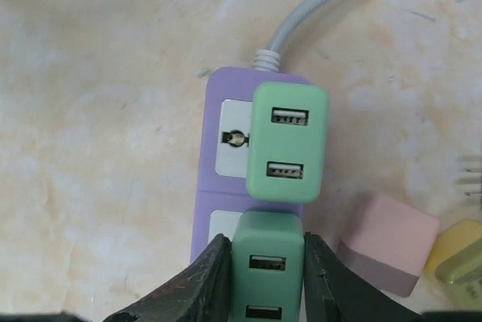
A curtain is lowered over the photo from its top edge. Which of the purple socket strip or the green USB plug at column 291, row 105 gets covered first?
the green USB plug
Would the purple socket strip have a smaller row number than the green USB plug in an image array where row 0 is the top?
no
